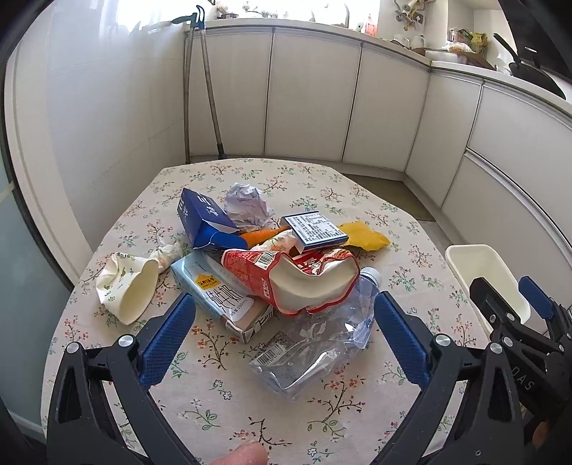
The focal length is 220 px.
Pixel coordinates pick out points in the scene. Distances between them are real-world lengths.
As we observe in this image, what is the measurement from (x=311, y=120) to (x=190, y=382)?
100.6cm

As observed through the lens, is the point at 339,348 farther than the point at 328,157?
No

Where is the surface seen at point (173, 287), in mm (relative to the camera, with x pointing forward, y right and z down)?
(237, -136, 64)

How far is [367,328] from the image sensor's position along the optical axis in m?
0.188

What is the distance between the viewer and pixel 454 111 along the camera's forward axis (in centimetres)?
61.5

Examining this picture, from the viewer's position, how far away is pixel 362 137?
3.129 ft

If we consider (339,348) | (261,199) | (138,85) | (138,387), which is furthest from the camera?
(138,85)

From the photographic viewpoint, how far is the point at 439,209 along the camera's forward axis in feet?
2.686

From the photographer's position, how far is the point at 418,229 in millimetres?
376

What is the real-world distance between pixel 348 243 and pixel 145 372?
0.253 meters

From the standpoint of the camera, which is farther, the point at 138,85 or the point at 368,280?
the point at 138,85

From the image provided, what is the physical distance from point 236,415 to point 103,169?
577 millimetres

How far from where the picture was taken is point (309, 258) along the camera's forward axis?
0.753 feet

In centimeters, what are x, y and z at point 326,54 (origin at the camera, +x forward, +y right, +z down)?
(69.2, 17.0, -75.6)

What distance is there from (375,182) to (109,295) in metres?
1.161

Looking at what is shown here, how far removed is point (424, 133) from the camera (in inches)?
33.57

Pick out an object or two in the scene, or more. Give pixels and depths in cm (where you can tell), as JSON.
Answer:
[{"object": "squashed paper cup", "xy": [125, 286], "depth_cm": 18.5}, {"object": "small printed box", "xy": [315, 229], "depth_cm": 26.2}, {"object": "floral tablecloth", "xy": [215, 404], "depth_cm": 14.7}, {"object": "yellow packet", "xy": [363, 236], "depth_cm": 30.3}, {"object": "torn red carton", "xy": [297, 283], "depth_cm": 17.0}, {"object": "cream bin", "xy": [486, 275]}]

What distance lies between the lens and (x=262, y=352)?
168mm
